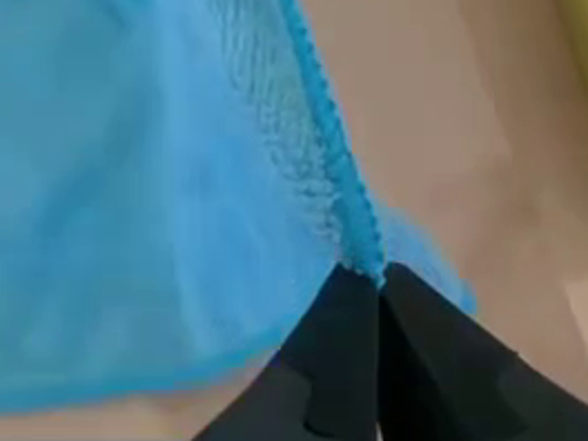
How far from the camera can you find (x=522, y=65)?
0.269 metres

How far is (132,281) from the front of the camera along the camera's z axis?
237 millimetres

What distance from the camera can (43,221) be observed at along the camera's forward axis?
0.241 meters

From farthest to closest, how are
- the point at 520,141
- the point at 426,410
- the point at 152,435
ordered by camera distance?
the point at 520,141 > the point at 152,435 > the point at 426,410

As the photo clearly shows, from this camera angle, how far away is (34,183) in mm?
244

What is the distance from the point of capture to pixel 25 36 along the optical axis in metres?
0.255

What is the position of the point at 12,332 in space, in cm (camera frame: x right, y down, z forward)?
(-8.9, 3.5, 23.4)

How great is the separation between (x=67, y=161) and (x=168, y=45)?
0.172ft

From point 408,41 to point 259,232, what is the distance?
9.5cm

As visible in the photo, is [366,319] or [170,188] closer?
[366,319]

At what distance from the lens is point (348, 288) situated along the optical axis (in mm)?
93

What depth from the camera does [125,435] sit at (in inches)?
8.99

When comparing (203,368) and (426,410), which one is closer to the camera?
(426,410)

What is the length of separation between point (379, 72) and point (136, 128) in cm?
9.1

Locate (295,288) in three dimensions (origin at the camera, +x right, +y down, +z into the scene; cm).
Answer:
(0.1, 2.2, 23.8)

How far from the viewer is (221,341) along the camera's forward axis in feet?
0.766

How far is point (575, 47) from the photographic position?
0.891 ft

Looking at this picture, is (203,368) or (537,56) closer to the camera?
(203,368)

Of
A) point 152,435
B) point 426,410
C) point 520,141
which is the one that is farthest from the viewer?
point 520,141

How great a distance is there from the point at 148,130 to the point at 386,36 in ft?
0.316

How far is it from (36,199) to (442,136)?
143 mm

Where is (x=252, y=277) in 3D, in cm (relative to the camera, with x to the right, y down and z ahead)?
(-1.3, 1.8, 23.9)

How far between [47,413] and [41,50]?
123 millimetres
